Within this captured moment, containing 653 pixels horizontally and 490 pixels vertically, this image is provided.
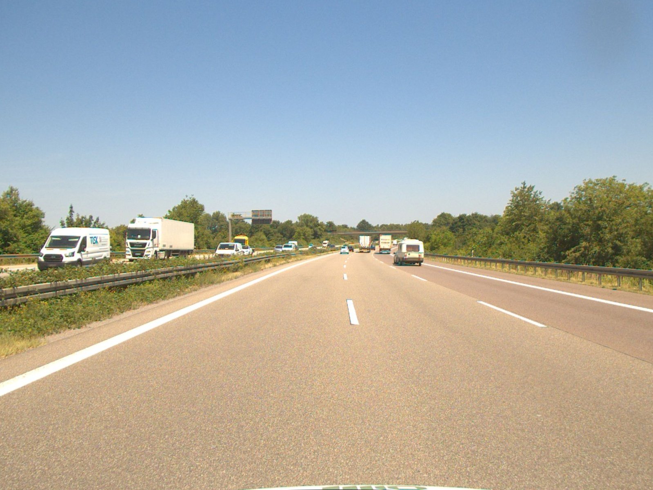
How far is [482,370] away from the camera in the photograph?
822 cm

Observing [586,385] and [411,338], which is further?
[411,338]

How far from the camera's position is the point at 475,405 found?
6.41 m

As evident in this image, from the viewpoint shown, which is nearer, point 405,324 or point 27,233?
point 405,324

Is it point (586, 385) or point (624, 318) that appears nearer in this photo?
point (586, 385)

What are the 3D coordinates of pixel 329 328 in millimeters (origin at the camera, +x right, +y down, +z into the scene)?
(62, 1474, 12158)

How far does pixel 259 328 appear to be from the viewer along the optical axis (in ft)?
40.5

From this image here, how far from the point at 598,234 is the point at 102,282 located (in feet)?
113

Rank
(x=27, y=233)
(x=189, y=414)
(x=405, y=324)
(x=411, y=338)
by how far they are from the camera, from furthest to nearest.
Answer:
(x=27, y=233)
(x=405, y=324)
(x=411, y=338)
(x=189, y=414)

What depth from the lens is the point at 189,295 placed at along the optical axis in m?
21.2

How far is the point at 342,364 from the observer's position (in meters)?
8.62

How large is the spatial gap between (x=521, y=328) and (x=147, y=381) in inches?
300

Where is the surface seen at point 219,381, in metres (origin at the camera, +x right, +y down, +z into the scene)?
(-1.19, 1.46, 7.41)

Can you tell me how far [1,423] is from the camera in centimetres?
575

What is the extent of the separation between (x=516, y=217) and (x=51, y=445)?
2464 inches

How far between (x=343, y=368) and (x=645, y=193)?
79.5 m

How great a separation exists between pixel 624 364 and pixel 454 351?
233 cm

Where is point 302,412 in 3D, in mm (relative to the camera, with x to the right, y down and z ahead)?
(-219, 1457, 6047)

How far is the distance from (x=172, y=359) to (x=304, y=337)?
2.81 m

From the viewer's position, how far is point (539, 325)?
13.2 metres

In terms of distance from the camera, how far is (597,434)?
550 centimetres

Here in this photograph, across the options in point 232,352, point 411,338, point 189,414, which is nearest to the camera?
point 189,414

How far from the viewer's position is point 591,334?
466 inches
